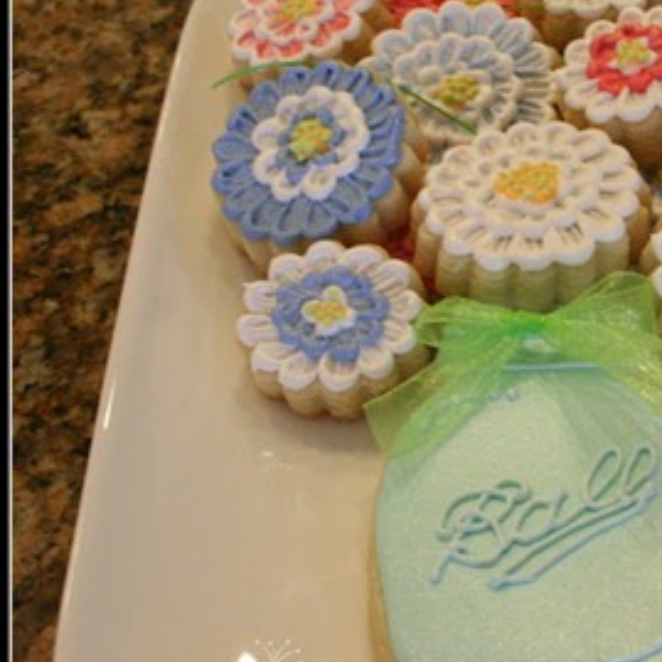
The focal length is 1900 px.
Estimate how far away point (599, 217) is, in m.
0.491
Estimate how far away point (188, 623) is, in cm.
46.3
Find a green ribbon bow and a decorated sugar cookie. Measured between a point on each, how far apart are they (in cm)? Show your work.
Green ribbon bow: at (525, 340), depth ≈ 48.1 cm
Decorated sugar cookie: at (550, 530), depth ≈ 45.4 cm
Difference across the image ≈ 4.6 cm
Depth difference = 48.1 - 45.4 = 2.7 cm
Straight-line distance = sqrt(difference across the image^2 + depth difference^2) = sqrt(4.6^2 + 2.7^2) = 5.3 cm
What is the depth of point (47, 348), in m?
0.548
